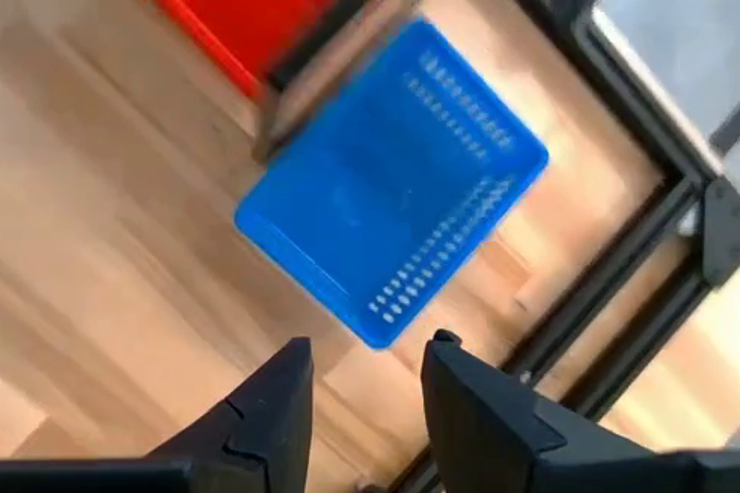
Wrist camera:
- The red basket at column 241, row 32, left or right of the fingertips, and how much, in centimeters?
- left by 6.4 cm
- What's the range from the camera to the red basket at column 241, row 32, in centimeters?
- about 31.1 cm
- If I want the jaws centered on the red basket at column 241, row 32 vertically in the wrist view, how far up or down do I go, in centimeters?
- up by 9.1 cm
